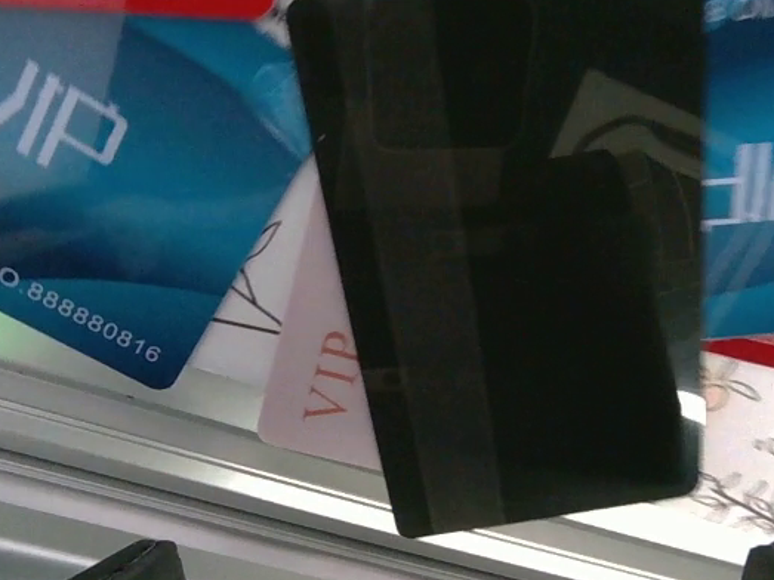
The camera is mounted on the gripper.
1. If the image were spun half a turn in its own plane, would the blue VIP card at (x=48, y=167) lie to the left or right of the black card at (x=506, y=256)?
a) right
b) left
a) right
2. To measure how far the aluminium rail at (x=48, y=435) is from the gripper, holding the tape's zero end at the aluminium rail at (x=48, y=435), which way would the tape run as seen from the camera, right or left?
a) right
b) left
a) right
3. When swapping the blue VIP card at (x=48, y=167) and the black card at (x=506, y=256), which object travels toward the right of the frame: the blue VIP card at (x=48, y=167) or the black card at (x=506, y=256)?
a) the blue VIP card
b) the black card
a) the blue VIP card
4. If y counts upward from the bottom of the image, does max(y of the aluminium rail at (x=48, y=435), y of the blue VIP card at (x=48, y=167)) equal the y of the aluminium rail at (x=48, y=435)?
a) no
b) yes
a) no
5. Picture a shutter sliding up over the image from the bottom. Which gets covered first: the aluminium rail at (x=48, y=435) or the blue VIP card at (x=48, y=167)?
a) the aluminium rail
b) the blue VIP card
a) the aluminium rail
